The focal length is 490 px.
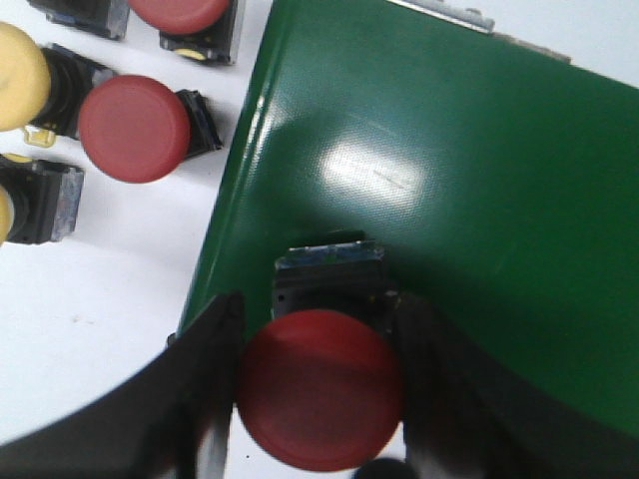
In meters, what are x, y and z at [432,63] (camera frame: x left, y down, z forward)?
(-0.041, -0.056, 0.179)

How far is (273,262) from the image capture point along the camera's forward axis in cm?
18.6

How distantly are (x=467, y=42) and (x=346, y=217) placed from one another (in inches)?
3.03

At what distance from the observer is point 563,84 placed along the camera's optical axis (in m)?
0.182

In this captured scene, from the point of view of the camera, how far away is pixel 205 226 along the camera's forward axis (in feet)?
0.825

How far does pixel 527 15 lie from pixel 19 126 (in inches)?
9.12

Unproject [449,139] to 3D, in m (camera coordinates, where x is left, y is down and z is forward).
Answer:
(-0.048, -0.029, 0.183)

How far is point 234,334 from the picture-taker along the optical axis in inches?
4.58

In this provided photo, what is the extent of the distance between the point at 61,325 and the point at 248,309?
0.130 meters

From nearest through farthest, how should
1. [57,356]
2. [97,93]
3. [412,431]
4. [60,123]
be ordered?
1. [412,431]
2. [97,93]
3. [60,123]
4. [57,356]

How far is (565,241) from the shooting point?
191mm

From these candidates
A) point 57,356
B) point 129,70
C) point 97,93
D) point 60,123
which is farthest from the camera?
point 57,356

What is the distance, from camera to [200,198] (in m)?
0.249

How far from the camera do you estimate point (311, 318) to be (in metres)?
0.116

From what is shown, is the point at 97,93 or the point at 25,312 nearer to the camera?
the point at 97,93

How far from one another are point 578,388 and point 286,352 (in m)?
0.148

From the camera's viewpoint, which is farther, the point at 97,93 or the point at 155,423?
the point at 97,93

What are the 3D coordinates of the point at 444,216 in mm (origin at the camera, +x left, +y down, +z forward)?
(-48, 0, 187)

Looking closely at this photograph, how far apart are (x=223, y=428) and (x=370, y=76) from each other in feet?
0.419

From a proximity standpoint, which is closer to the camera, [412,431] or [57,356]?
[412,431]

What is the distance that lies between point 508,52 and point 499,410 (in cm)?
14.6

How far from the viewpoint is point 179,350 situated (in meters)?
0.092

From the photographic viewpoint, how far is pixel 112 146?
0.172 meters
